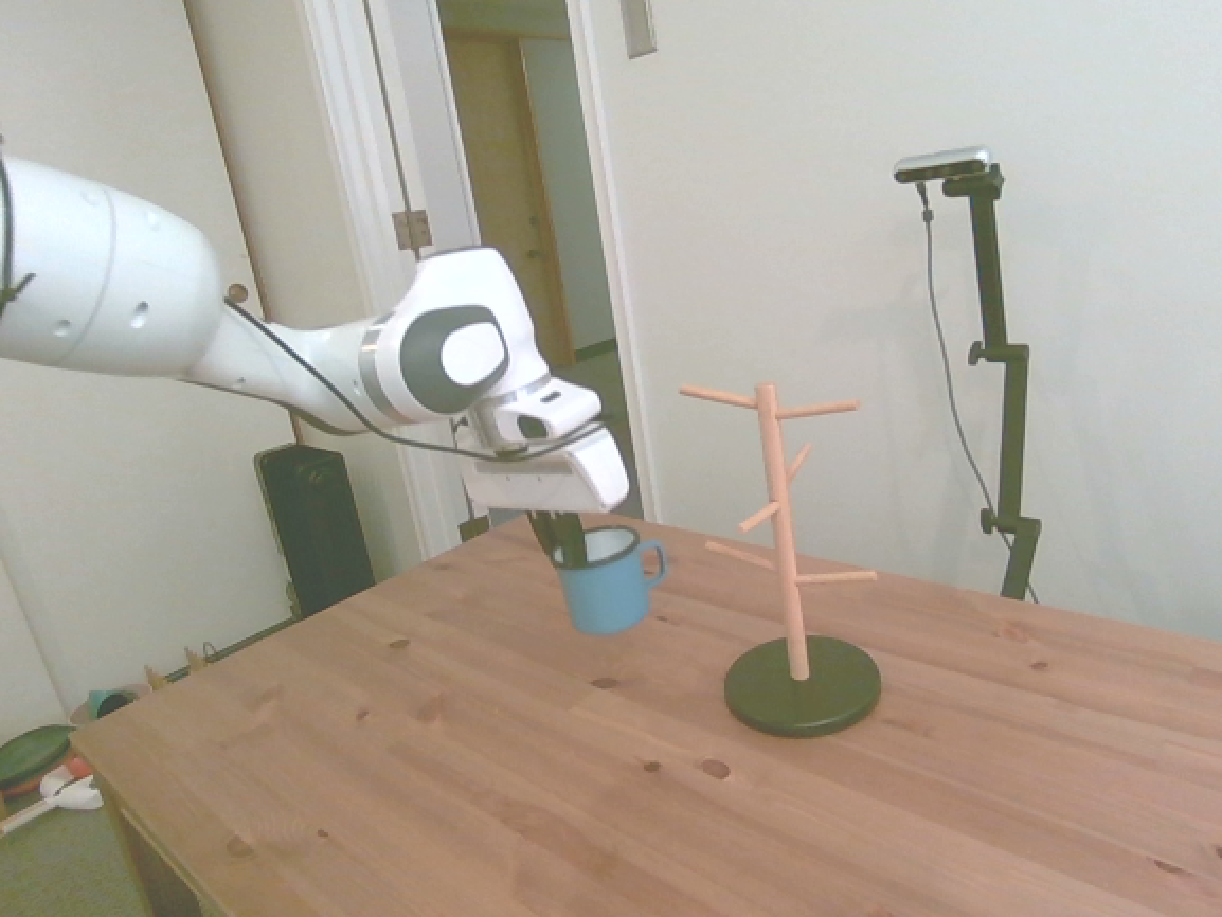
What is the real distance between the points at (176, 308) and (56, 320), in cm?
5.8
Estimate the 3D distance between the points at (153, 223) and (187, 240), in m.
0.020
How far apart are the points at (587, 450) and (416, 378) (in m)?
0.162
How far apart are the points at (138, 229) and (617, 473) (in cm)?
40.8
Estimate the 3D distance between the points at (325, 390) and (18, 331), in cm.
26.2
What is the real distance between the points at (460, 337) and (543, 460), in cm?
15.5
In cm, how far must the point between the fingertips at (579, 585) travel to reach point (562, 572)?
2.4
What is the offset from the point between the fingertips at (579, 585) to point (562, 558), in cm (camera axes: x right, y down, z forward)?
-1.4, -3.1, -2.1
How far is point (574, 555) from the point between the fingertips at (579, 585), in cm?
4.1
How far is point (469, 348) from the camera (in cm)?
67.5
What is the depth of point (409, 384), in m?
0.646
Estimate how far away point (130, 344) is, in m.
0.474
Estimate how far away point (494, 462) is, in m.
0.819
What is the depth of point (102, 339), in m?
0.463
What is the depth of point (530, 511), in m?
0.825
